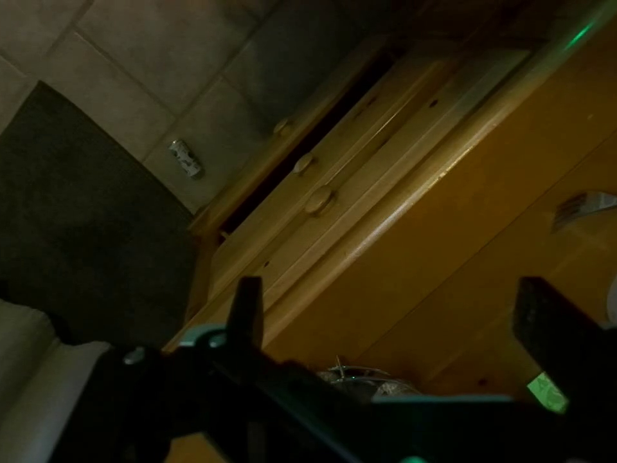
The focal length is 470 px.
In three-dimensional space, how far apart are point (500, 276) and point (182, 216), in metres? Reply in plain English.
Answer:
Going straight from point (500, 276) to point (182, 216) covers 0.919 m.
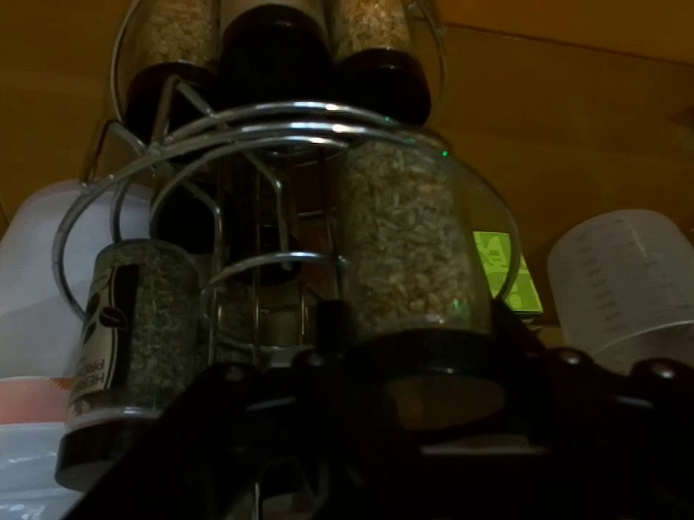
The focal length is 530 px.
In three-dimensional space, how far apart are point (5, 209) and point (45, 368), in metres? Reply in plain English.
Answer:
Going straight from point (5, 209) to point (45, 368) covers 0.164 m.
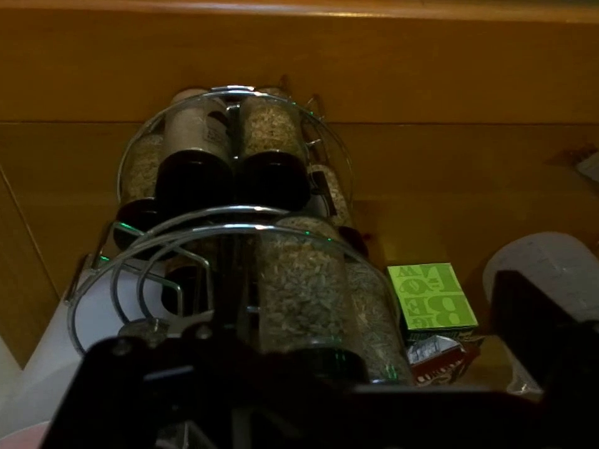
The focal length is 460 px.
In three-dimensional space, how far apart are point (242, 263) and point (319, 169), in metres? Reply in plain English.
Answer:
Going straight from point (242, 263) to point (319, 169) covers 0.145 m.
